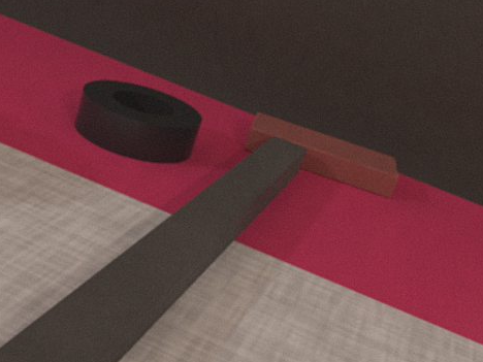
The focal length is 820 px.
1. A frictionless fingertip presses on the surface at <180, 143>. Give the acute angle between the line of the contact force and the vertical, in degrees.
90
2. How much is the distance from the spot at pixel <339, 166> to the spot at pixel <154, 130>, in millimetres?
114
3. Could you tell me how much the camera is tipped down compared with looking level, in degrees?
20
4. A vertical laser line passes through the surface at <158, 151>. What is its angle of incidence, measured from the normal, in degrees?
90
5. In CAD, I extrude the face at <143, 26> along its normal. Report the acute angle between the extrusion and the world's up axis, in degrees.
90
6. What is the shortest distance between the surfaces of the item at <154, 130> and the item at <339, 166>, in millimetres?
36
